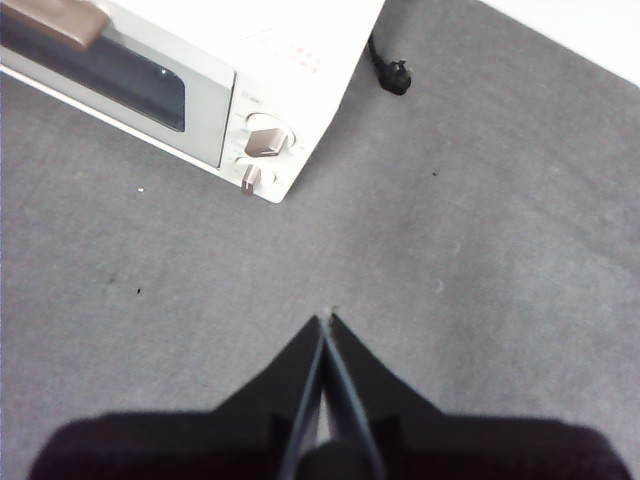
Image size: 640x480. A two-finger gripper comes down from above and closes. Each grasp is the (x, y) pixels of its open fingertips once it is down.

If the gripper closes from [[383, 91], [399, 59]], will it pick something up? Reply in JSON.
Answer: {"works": true}

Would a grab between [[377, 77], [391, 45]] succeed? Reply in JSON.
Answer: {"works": false, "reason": "slips"}

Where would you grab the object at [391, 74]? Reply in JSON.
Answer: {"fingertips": [[385, 92], [396, 58]]}

